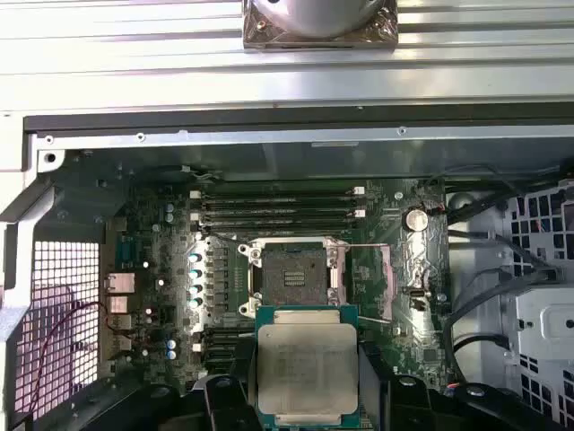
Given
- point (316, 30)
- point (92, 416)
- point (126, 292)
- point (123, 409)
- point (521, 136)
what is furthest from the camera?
point (316, 30)

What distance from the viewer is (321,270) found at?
1.060 ft

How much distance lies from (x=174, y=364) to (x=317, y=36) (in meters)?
0.346

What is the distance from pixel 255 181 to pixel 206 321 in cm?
13.6

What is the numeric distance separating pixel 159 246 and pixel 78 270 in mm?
77

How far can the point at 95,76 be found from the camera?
1.214 ft

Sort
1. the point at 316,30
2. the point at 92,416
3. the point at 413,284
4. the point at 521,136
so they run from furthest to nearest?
the point at 316,30 > the point at 413,284 > the point at 92,416 > the point at 521,136

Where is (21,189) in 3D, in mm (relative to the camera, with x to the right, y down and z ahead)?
(-142, -17, 190)

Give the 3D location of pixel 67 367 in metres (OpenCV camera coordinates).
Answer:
(-0.156, 0.106, 0.252)

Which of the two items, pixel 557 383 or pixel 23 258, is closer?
pixel 23 258

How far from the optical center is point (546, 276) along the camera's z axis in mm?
264

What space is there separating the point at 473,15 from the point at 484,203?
199 mm

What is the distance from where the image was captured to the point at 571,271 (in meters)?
0.260

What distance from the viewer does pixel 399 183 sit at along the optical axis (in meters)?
0.334

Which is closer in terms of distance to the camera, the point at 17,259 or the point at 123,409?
the point at 123,409

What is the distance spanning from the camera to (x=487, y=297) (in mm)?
268

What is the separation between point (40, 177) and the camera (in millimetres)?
194

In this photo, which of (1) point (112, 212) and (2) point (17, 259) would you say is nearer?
(2) point (17, 259)

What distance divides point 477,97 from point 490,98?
0.013m

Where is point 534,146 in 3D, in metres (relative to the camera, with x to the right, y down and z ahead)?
(0.170, -0.049, 0.240)

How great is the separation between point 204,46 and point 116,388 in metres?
0.339

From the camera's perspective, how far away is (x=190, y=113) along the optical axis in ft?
0.617

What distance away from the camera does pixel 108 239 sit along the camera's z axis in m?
0.310
